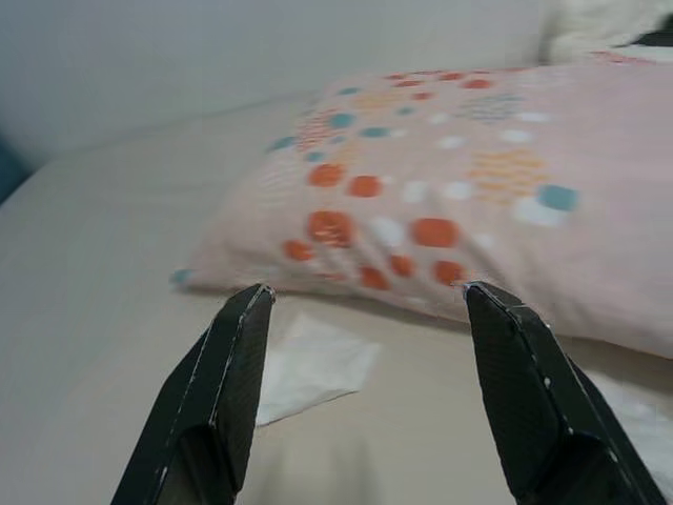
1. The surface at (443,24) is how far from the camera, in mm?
Approx. 819 millimetres.
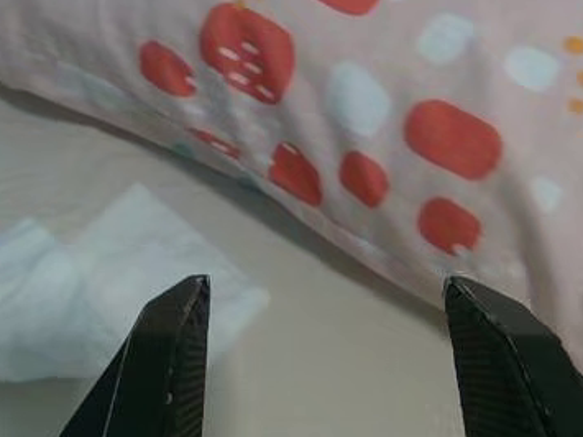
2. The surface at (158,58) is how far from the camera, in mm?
Approx. 293 millimetres.
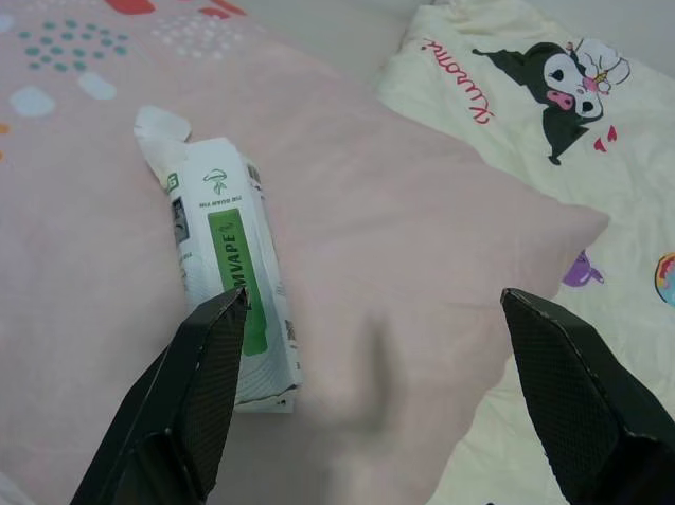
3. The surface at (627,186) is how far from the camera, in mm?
Approx. 552 millimetres.
